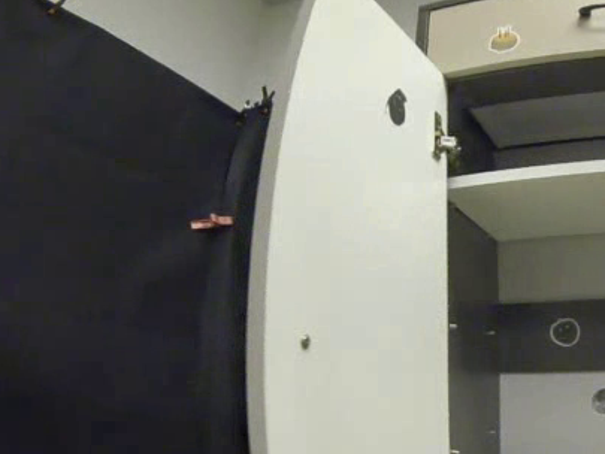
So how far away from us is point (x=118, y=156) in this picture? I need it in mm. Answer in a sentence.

Point (x=118, y=156) appears at a camera distance of 1029 millimeters.

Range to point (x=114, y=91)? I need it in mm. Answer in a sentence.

From the look of it, point (x=114, y=91) is 1035 millimeters from the camera.

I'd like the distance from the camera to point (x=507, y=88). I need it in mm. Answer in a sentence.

Along the camera's viewing axis, point (x=507, y=88) is 560 millimeters out.

